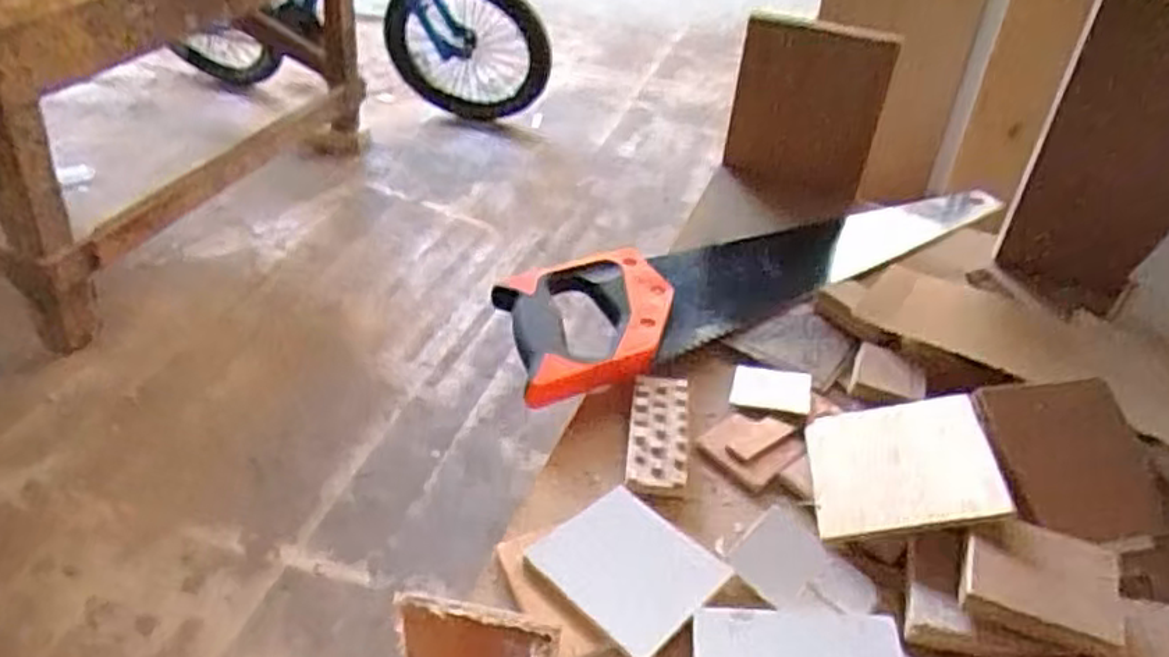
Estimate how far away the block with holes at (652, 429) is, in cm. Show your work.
Edges: (664, 377), (654, 494)
Actual span ~ 7.5 cm
Span in pixels = sqrt((664 - 654)**2 + (494 - 377)**2) = 117 px
Focal length ~ 890 px
Distance = focal length * actual span / span in pixels = 890 * 7.5 / 117 = 57.1 cm
